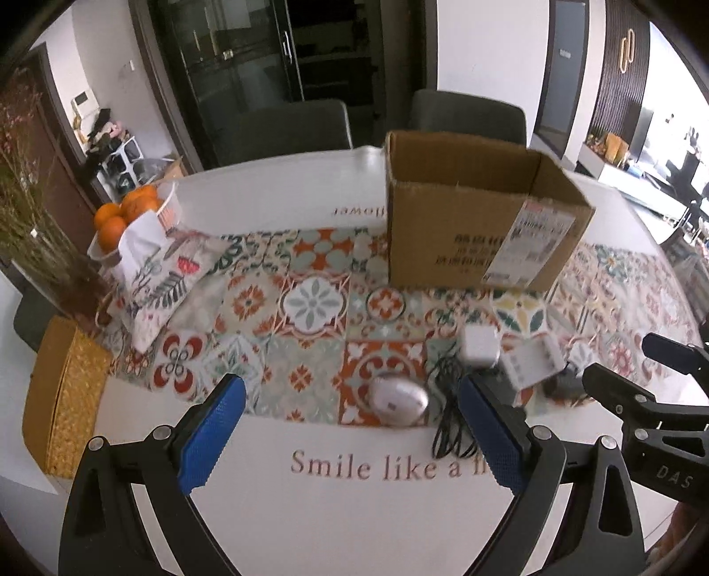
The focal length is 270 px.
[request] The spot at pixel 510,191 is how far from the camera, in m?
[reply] 0.340 m
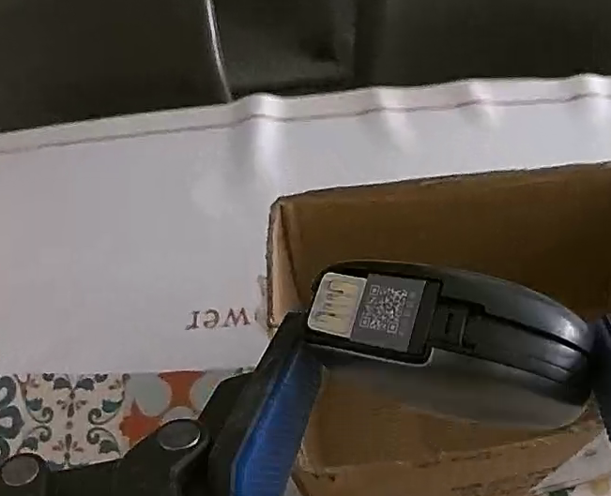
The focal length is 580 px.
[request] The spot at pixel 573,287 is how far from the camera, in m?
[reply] 0.379 m
